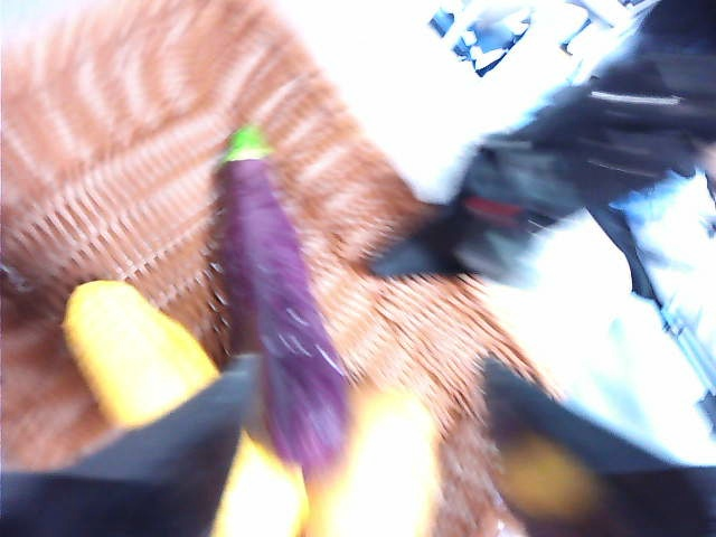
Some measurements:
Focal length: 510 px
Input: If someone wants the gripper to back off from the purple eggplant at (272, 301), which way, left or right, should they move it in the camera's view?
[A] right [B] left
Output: [A] right
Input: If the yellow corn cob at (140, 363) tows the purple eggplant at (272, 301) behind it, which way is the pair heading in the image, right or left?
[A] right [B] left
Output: [B] left
